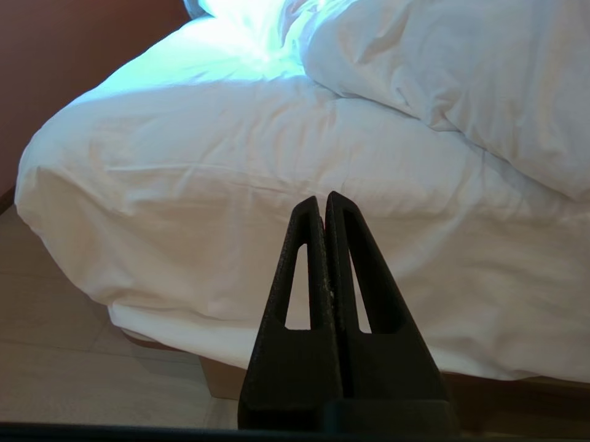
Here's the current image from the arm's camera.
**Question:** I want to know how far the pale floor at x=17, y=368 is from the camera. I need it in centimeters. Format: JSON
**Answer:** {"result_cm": 86.5}

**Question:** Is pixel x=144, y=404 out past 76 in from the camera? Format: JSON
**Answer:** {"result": false}

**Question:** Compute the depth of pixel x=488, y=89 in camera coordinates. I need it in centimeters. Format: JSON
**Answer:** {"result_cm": 37.6}

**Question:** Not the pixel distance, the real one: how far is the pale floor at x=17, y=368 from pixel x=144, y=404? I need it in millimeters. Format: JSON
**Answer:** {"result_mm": 321}

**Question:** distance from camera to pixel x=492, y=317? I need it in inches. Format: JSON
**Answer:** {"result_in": 17.4}

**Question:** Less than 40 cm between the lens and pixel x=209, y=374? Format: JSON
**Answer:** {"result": false}

